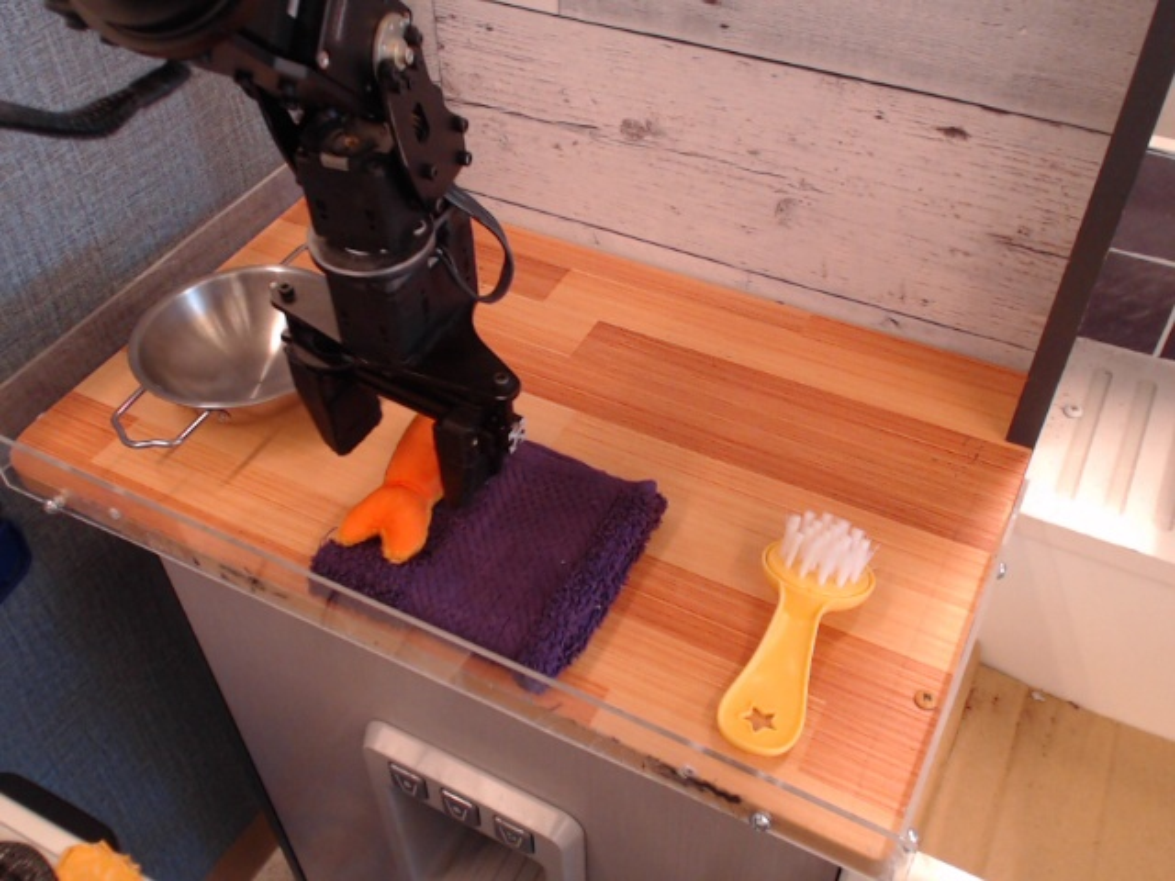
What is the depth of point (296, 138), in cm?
33.3
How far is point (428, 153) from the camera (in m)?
0.327
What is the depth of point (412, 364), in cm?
37.4
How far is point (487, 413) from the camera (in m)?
0.379
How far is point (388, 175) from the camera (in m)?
0.322
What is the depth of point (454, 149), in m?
0.345
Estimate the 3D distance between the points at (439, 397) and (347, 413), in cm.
5.7
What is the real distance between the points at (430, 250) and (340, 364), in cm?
7.6
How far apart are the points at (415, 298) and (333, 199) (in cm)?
4.5
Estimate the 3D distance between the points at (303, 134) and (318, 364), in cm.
9.8
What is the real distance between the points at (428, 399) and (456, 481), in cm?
3.2
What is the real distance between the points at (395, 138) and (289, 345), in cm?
12.0
